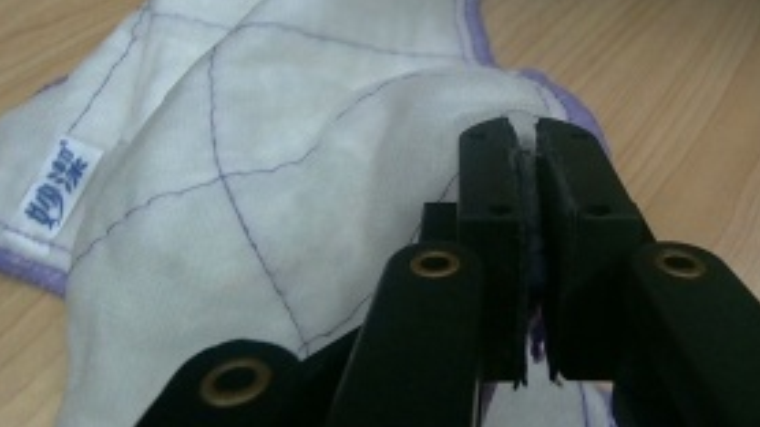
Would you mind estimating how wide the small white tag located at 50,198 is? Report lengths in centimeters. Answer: The small white tag located at 50,198: about 1.3 cm.
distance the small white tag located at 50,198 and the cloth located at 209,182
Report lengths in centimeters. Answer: Straight line: 4.9 cm.
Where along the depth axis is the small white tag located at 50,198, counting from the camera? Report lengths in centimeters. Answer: It's 16.5 cm away.
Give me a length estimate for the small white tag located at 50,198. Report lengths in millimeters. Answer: I'd say 26 mm.
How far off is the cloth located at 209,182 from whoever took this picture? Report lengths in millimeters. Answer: It's 157 mm away.
